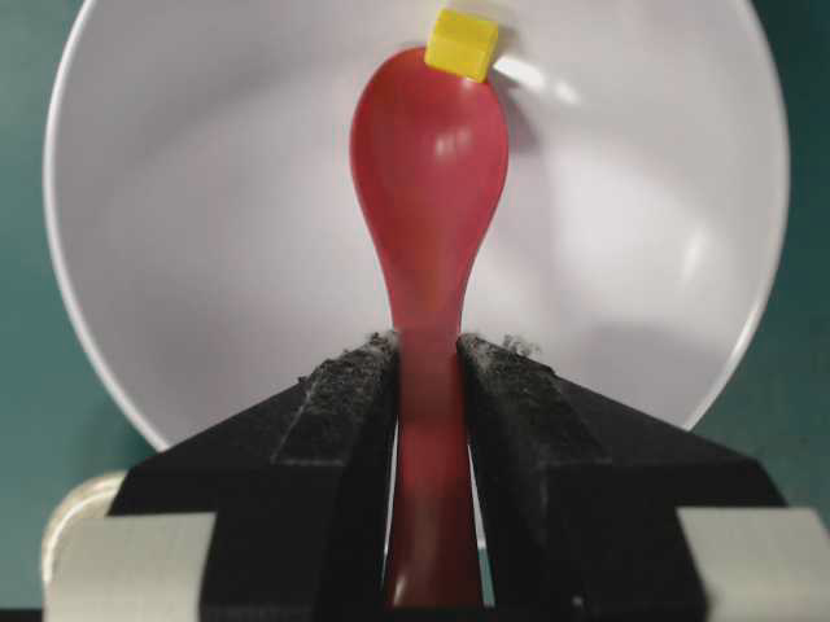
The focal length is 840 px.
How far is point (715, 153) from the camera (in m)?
0.19
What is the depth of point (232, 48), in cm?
21.4
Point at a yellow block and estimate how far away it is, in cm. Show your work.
Pixel: (462, 42)
Opposite edges: (432, 35), (492, 54)
Size in pixels = sqrt((492 - 432)^2 + (54 - 35)^2) = 63 px
Physical size: about 1.5 cm
Distance from the camera = focal length * physical size / size in pixels = 840 * 1.5 / 63 = 20.0 cm
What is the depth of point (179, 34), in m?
0.20
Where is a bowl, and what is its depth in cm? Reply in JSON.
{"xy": [214, 258], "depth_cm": 22.7}
